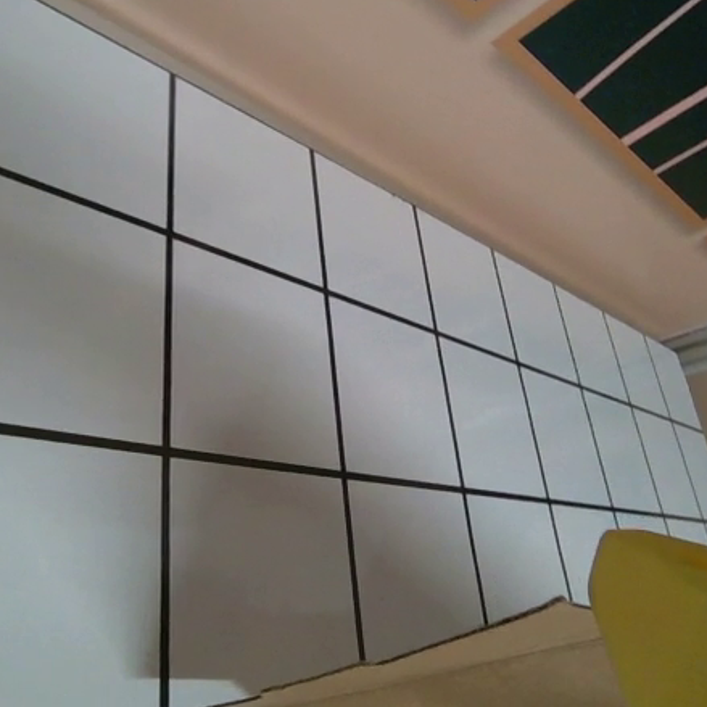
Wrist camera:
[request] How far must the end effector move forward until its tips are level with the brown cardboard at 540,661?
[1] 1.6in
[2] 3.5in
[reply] [1]
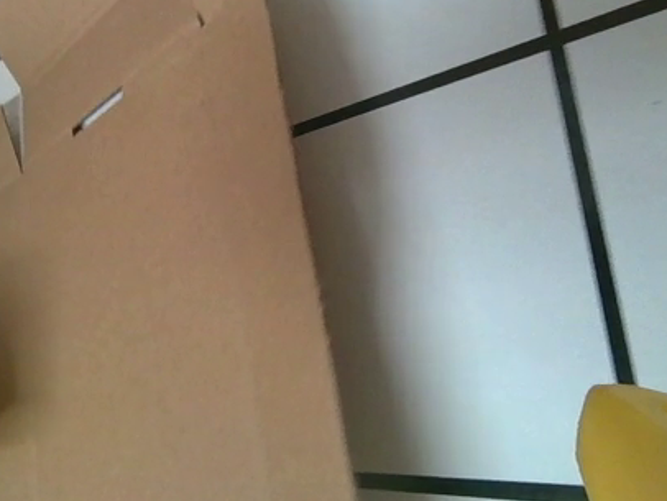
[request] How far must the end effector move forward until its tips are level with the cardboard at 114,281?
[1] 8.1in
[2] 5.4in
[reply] [2]
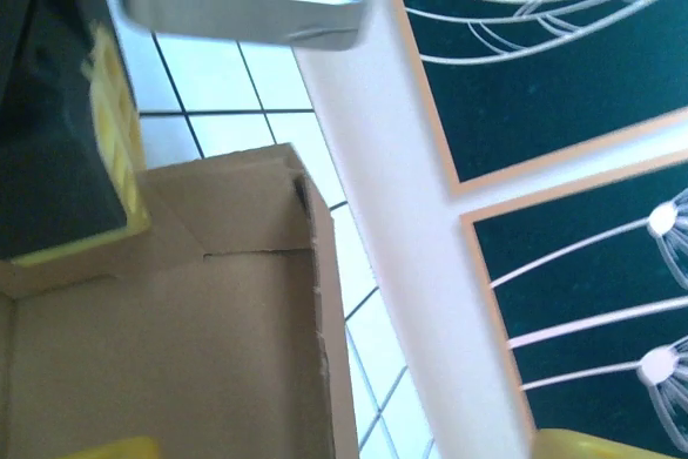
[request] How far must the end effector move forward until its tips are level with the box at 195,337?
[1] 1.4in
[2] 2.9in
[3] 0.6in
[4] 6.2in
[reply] [2]
